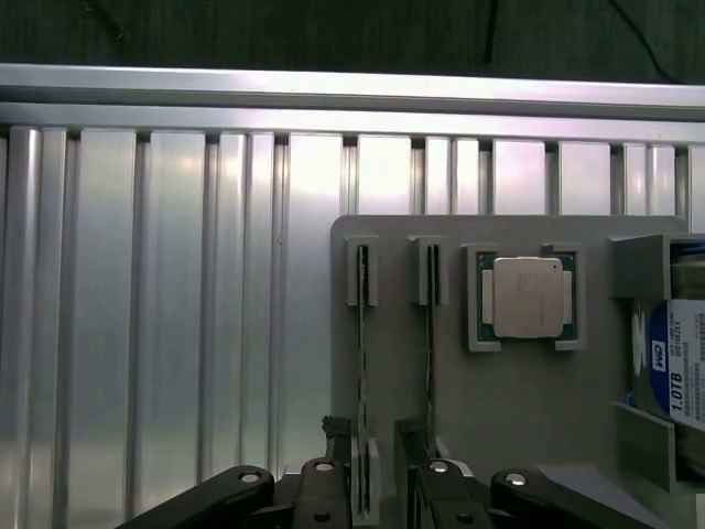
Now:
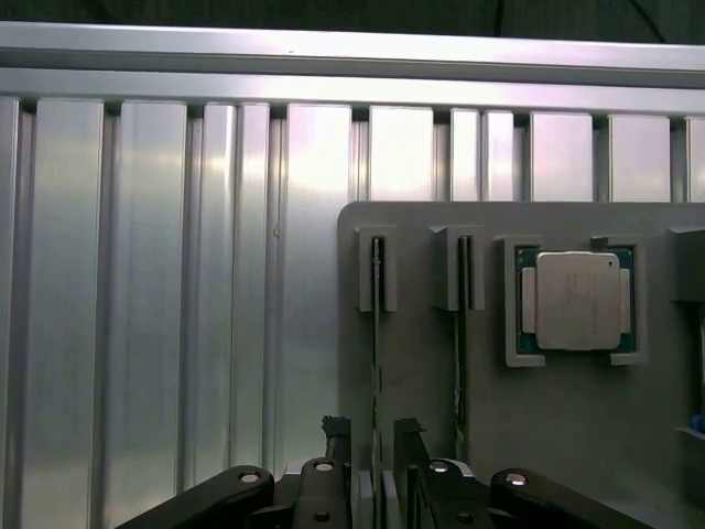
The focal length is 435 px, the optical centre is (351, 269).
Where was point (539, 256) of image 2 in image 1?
[495, 260]
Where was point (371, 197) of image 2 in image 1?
[359, 211]
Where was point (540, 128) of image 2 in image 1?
[501, 153]
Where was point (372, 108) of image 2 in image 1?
[360, 137]
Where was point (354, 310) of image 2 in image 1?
[343, 304]
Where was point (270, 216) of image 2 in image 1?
[274, 227]
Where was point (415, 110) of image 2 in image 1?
[396, 138]
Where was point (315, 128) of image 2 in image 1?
[312, 153]
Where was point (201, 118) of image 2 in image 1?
[216, 145]
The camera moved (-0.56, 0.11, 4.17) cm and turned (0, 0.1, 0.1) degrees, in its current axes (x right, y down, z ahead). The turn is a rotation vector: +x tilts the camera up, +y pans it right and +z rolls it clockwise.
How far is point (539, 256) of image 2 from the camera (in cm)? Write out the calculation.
Same point in image 1: (495, 260)
Lens distortion: small
Without the rotation = (495, 260) rotated by (0, -0.1, -0.1) degrees = (494, 260)
Parallax in x = 494 - 539 = -45 px
Pixels from centre = 494 - 351 = 143 px
Depth = (focal length · move right - pixels from centre · move ahead) / parallax = (435 · (-0.56) - 143 · 4.17) / (-45) = (-243.6 - 596.31) / (-45) = -839.91 / (-45) = 18.7 cm
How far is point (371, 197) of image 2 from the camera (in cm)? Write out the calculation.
Same point in image 1: (359, 211)
Lens distortion: small
Without the rotation = (359, 211) rotated by (0, -0.1, -0.1) degrees = (358, 211)
Parallax in y = 211 - 197 = 14 px
Pixels from centre = 211 - 269 = -58 px
Depth = (focal length · move down - pixels from centre · move ahead) / parallax = (435 · 0.11 - (-58) · 4.17) / 14 = (47.85 - (-241.86)) / 14 = 289.71 / 14 = 20.7 cm
